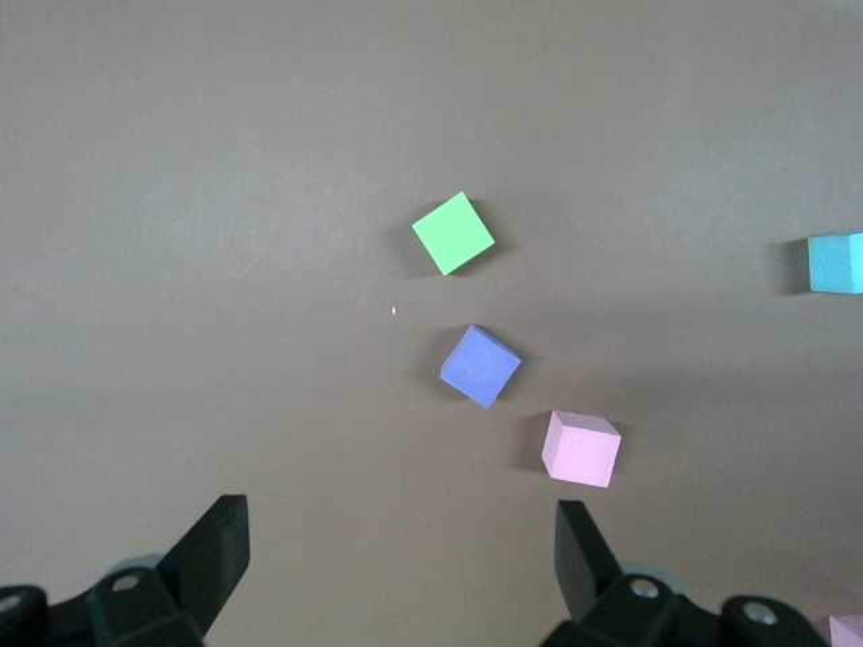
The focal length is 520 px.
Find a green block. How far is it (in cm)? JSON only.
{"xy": [453, 235], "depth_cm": 52.5}
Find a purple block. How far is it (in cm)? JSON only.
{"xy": [480, 364], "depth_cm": 54.0}
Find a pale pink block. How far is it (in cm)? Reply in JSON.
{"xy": [583, 444], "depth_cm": 54.3}
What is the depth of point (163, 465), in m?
0.623
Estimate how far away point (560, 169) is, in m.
0.570
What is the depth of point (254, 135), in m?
0.573
